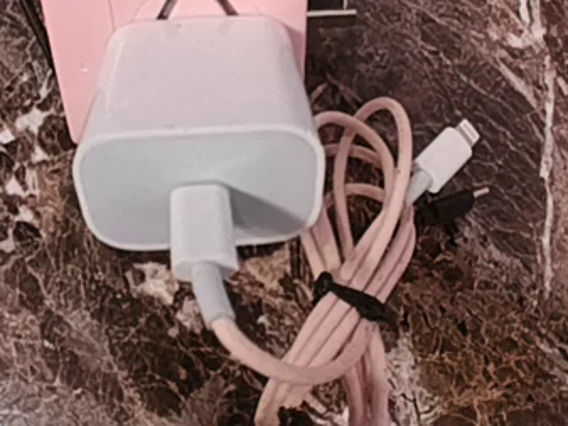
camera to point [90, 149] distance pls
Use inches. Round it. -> 3in.
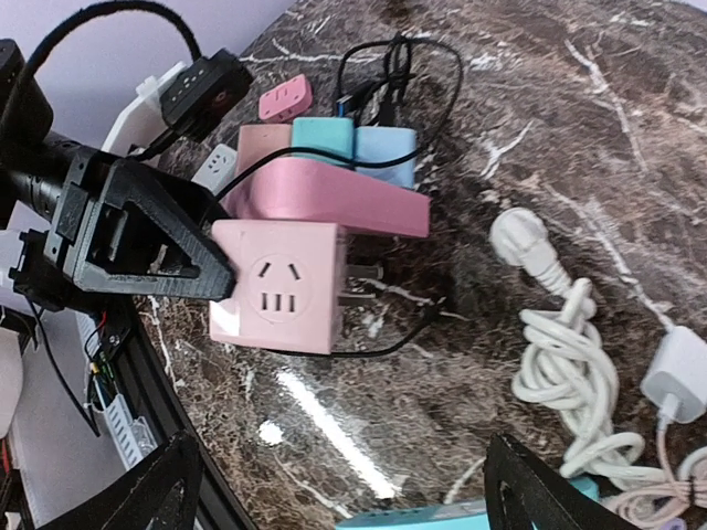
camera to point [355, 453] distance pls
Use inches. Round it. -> 10in.
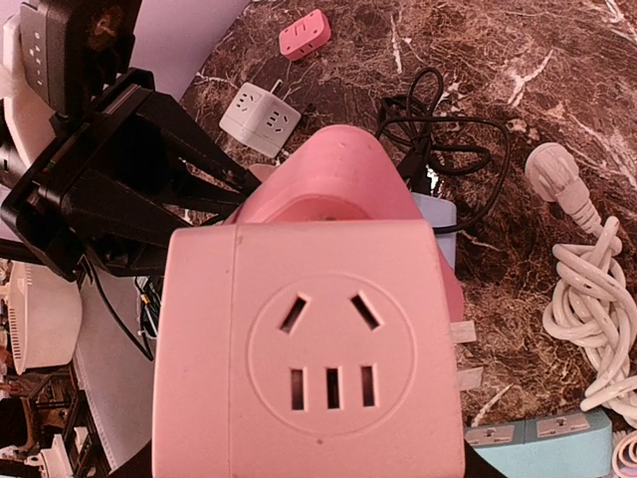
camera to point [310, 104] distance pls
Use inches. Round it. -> 14in.
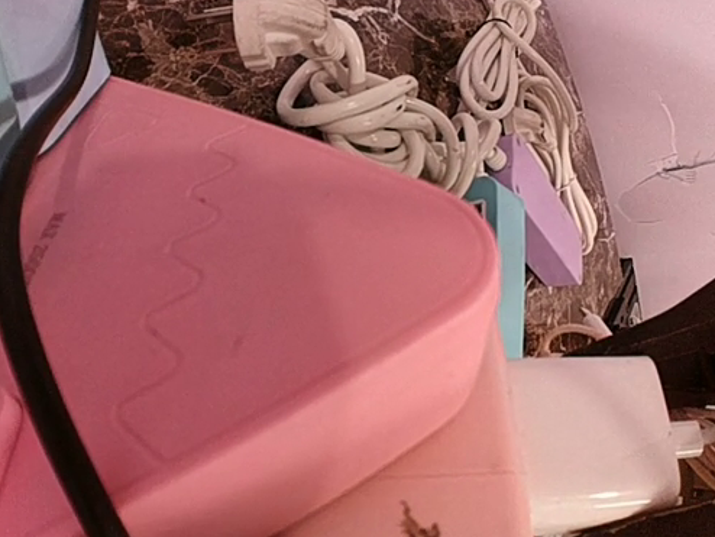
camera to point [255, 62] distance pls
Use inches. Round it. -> 6in.
